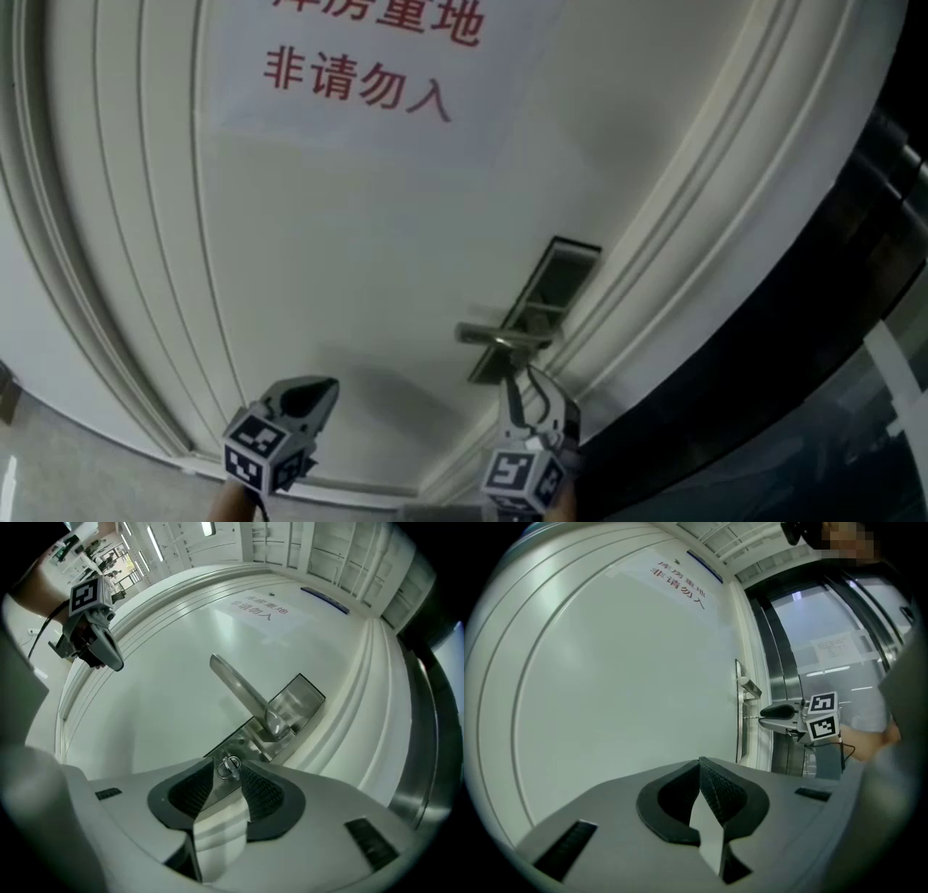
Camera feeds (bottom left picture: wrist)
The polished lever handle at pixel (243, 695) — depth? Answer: Close to 12.2 cm.
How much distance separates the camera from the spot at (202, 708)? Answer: Close to 19.4 cm.
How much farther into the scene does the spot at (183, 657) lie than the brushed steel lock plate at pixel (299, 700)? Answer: Around 6.9 cm, I think.
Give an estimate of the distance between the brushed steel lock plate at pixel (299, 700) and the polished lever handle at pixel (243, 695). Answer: I'd say 11.7 cm.
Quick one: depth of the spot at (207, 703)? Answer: Depth: 19.6 cm.
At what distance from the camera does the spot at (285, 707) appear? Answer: It's about 17.3 cm away.
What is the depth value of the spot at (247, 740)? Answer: The depth is 16.0 cm.
